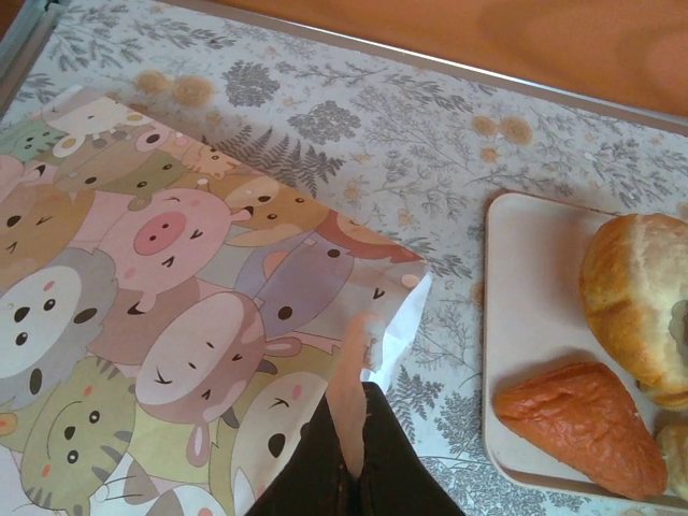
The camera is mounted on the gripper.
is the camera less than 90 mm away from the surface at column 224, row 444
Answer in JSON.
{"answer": false}
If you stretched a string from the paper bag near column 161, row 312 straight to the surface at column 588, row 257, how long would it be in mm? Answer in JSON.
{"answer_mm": 315}
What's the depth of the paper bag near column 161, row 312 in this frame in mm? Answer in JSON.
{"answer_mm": 198}
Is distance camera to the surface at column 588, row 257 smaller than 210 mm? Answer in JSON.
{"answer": false}
